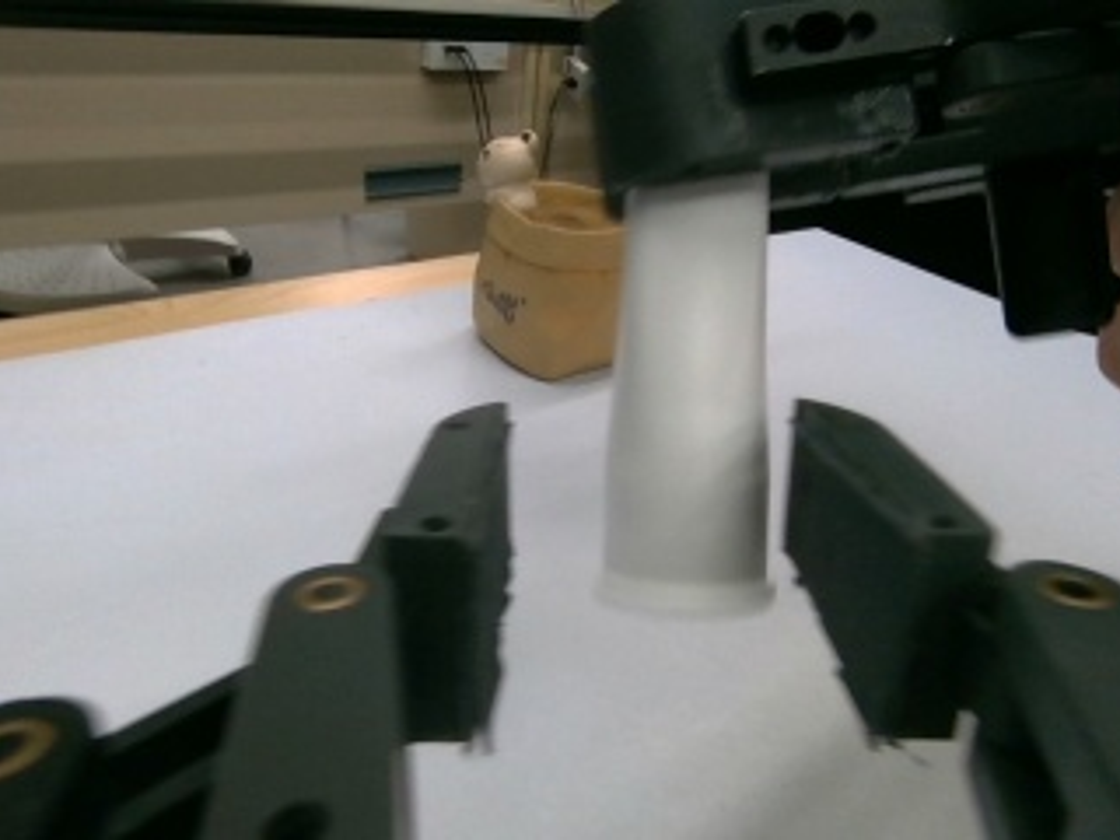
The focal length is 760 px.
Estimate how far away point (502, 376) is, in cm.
37.4
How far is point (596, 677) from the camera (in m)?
0.22
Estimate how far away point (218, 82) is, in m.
1.25
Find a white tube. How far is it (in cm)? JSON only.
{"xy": [687, 470], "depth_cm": 10.9}
